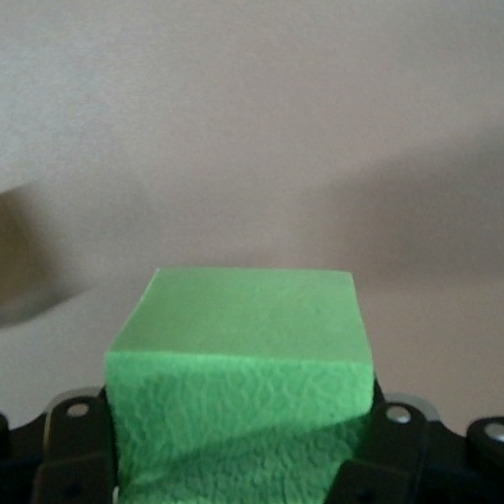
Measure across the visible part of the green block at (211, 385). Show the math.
Physical size ~ 5.7 cm
Endpoints: (107, 385), (372, 385)
Apparent size = 372 - 107 = 265 px
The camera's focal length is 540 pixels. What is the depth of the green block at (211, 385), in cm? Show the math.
Distance = focal length * physical size / apparent size = 540 * 5.7 / 265 = 11.6 cm
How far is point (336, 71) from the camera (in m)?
0.25
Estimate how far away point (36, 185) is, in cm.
27.7
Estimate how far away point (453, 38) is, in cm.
24.7
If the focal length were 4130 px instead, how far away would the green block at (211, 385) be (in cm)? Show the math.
Distance = focal length * physical size / apparent size = 4130 * 5.7 / 265 = 88.8 cm
